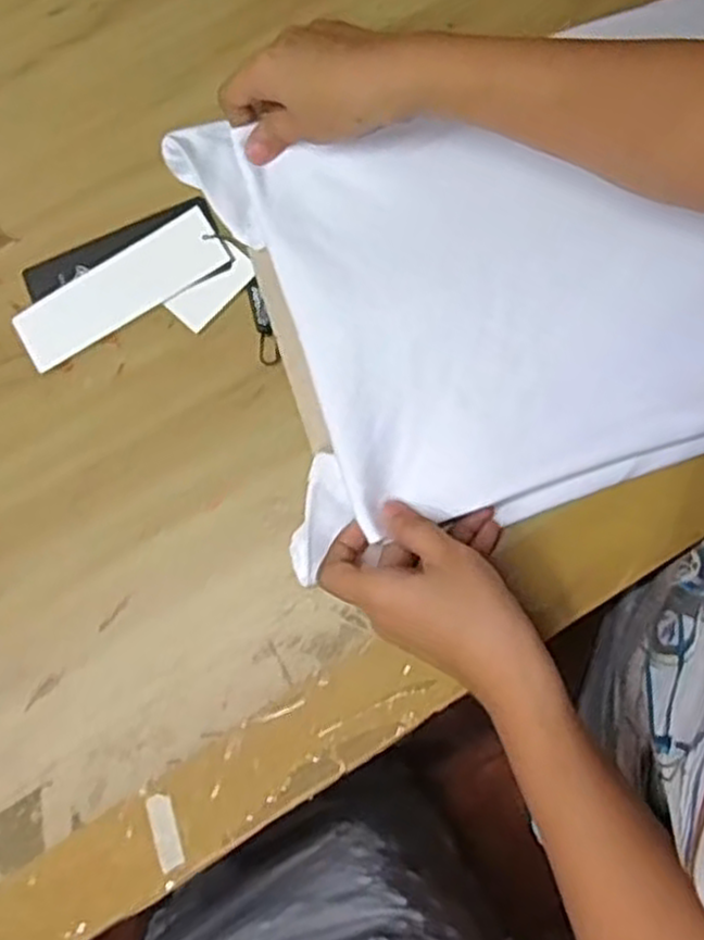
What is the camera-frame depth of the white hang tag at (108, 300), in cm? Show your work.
Edge pixels: (24, 348), (214, 234)
Physical span across the line of sight ≈ 12.3 cm
Span in pixels = √((214 - 24)² + (348 - 234)²) = 222 px
Focal length ≈ 810 px
Depth = focal length · physical span / span in pixels = 810 · 12.3 / 222 = 44.9 cm
